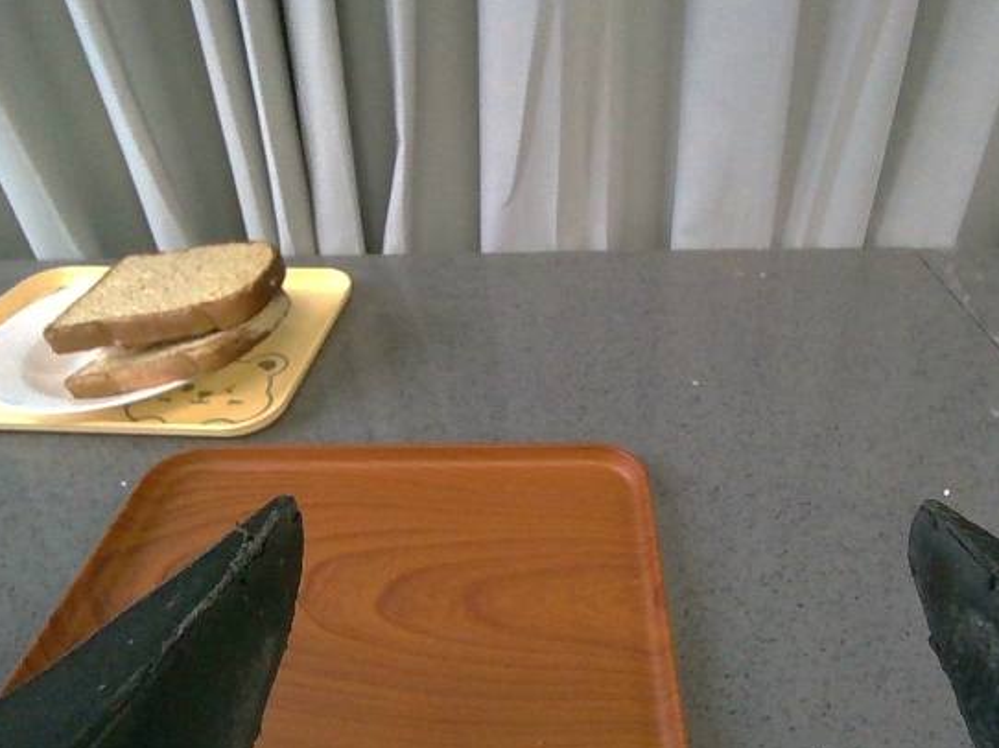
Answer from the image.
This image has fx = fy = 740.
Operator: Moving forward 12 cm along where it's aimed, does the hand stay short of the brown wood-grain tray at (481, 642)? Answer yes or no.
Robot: Yes
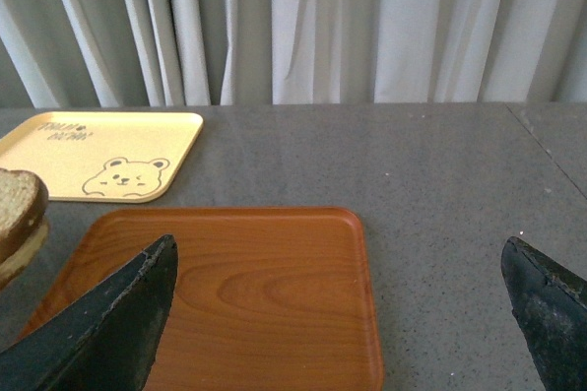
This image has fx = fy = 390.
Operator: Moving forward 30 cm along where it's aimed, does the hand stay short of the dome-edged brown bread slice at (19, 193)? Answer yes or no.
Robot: No
